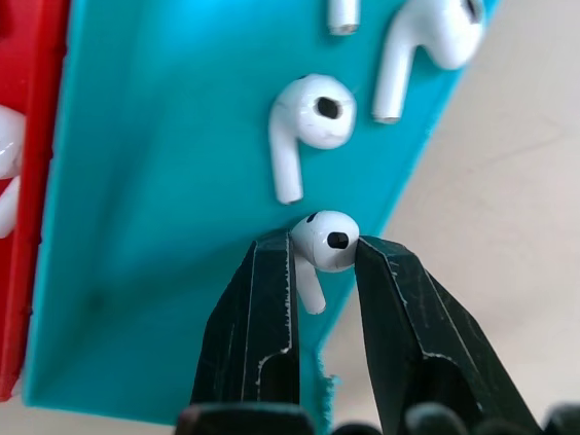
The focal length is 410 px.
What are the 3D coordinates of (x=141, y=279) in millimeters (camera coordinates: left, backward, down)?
(37, -102, 16)

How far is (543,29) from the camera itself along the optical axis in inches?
3.54

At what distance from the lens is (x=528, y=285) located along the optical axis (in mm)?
122

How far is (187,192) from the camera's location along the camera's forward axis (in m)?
0.096

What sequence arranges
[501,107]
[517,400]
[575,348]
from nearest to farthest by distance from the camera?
[517,400]
[501,107]
[575,348]

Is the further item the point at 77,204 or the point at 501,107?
the point at 501,107

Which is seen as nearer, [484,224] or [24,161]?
[24,161]

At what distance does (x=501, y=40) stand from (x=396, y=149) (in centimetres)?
3.3

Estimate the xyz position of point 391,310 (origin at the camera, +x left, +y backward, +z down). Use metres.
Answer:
(-0.018, -0.070, 0.016)

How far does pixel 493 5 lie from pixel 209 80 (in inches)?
2.47

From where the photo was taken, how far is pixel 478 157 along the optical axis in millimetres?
102

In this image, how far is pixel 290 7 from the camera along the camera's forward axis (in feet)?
0.270

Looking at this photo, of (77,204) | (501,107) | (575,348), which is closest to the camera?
(77,204)

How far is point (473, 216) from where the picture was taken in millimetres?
109

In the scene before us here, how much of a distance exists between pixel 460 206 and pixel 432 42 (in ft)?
0.146

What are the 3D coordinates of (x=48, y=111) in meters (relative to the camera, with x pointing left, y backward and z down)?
(0.038, -0.064, -0.017)

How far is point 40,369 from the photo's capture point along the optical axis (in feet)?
0.282

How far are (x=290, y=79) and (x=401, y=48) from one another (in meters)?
0.024

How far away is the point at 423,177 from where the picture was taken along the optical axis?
102mm

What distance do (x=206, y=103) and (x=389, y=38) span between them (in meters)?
0.041

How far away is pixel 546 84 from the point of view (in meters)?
0.096

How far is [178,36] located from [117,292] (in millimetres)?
63

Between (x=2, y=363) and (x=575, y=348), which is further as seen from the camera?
(x=575, y=348)
